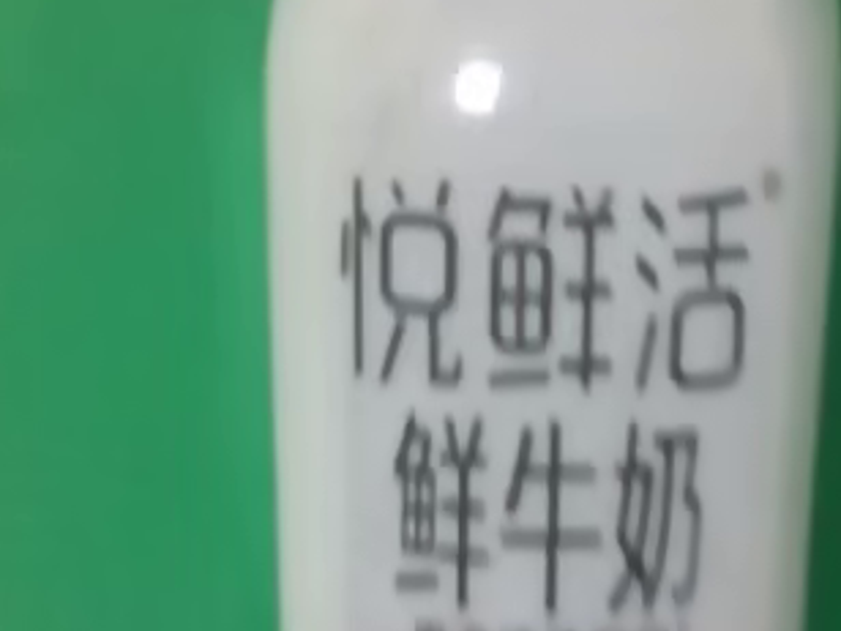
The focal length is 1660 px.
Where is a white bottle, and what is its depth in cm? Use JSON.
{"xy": [552, 105], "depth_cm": 14.6}
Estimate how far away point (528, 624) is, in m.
0.155
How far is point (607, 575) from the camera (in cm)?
15.4
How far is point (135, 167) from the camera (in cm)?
20.2
